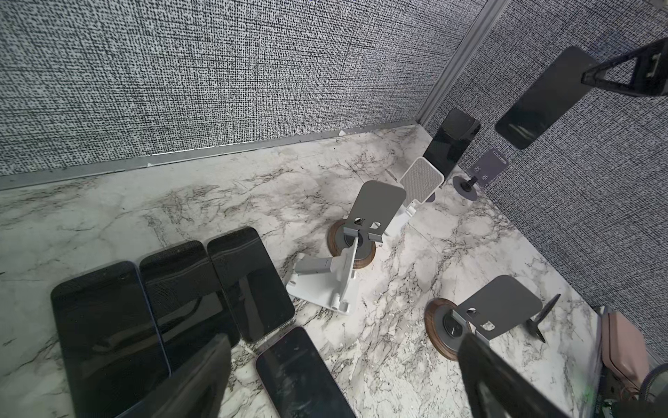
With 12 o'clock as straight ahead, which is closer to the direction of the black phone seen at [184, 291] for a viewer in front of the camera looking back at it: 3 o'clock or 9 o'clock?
3 o'clock
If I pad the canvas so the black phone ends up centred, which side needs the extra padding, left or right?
left
